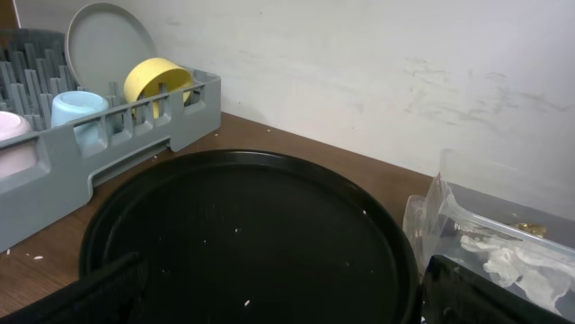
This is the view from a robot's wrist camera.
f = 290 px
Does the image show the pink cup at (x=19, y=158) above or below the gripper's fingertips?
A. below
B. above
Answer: B.
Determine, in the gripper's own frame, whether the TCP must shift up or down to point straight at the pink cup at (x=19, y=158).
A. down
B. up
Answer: A.
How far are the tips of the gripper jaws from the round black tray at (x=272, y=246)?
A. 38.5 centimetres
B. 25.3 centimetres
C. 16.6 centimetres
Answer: B.
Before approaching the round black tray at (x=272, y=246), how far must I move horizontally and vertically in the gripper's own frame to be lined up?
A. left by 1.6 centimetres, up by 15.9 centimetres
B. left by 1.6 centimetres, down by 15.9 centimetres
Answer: B.
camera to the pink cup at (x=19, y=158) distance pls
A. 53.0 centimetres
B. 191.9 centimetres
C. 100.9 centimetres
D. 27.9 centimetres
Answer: D.
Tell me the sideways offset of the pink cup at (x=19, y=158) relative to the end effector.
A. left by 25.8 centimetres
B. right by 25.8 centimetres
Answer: A.
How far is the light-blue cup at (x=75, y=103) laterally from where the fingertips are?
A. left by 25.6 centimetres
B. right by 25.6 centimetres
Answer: A.
